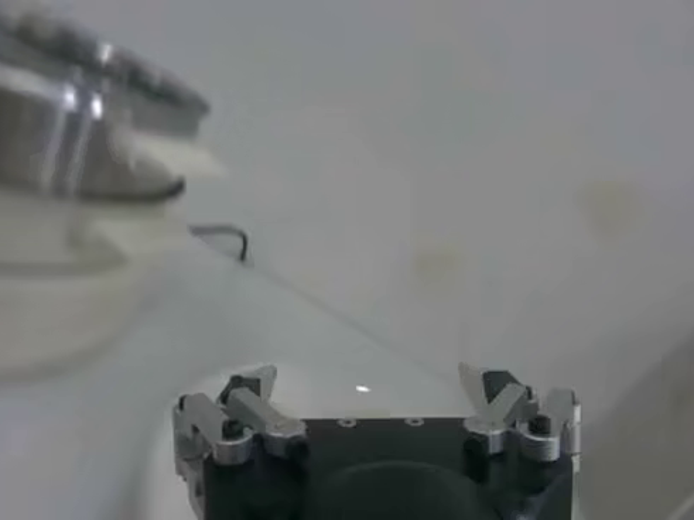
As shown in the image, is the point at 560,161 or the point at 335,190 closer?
the point at 560,161

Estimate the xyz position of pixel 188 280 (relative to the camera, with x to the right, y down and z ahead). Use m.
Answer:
(-0.166, 0.021, 0.492)

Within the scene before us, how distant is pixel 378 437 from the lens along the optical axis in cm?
15.2

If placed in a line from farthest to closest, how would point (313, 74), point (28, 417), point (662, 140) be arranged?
point (313, 74) > point (662, 140) > point (28, 417)

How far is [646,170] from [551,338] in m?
0.226

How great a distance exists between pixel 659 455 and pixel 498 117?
1.517ft

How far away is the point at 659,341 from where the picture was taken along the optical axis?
55.2cm

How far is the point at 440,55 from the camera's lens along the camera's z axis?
575 mm

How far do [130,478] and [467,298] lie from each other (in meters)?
0.449

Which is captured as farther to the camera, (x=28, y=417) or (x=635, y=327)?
(x=635, y=327)

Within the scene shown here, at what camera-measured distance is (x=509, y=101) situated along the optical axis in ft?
1.839

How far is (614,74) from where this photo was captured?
0.523 meters

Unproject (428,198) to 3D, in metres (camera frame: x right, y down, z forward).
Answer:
(0.107, -0.080, 0.611)

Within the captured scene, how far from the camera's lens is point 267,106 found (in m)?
0.658

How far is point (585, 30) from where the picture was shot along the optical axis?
1.720ft

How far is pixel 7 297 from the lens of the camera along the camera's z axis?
0.336 m

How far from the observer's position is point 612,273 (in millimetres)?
557

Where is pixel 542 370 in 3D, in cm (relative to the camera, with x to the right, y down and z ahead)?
(25.2, 14.3, 60.0)

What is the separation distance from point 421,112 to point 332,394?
1.186 feet

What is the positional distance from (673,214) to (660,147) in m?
0.077

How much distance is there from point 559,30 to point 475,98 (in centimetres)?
11.3

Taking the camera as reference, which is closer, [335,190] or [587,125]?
[587,125]

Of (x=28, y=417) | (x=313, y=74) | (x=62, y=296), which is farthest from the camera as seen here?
(x=313, y=74)
